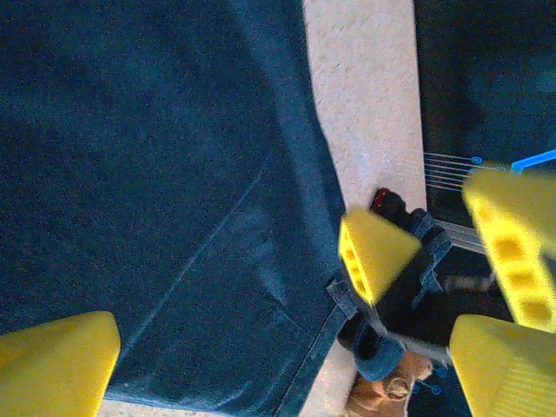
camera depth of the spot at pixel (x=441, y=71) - 46.5 cm
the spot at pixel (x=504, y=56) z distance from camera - 40.8 cm
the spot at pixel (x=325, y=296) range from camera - 31.7 cm
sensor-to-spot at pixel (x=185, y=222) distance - 18.3 cm
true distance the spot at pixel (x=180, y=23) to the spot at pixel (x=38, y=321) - 14.2 cm
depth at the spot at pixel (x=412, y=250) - 23.6 cm
